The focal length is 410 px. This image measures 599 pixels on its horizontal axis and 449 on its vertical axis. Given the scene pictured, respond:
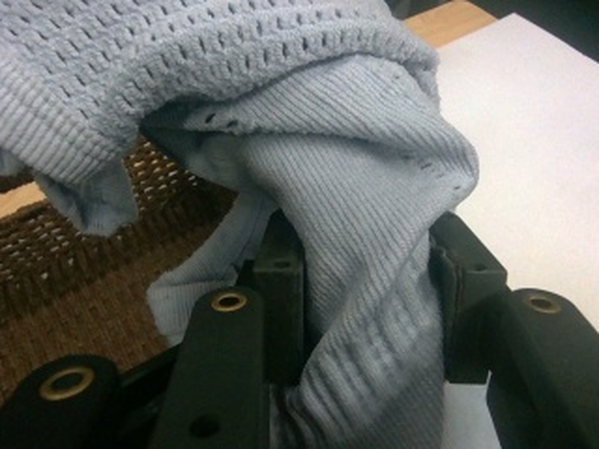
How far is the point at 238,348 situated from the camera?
0.063m

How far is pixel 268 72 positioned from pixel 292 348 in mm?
56

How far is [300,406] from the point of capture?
0.268 ft

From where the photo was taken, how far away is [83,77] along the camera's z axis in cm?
7.8

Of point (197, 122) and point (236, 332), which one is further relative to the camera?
point (197, 122)

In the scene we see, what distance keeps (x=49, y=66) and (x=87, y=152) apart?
1.6cm

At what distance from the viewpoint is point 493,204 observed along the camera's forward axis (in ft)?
1.331

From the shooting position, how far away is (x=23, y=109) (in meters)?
0.077

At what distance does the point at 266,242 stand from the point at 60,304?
12.20 inches

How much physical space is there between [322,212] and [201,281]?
0.055 m

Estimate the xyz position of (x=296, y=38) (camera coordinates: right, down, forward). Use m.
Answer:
(0.000, -0.037, 0.081)

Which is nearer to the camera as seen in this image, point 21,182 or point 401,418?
point 401,418

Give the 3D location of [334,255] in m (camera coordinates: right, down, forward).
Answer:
(0.007, 0.006, 0.085)

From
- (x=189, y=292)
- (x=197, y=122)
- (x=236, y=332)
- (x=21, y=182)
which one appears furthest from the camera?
(x=21, y=182)

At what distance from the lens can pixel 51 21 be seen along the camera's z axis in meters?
0.077

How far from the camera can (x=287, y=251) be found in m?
0.086

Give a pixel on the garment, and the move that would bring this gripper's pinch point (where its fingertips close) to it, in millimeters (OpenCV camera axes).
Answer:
(367, 176), offset (-2, -12, -23)

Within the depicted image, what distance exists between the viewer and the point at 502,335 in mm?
69
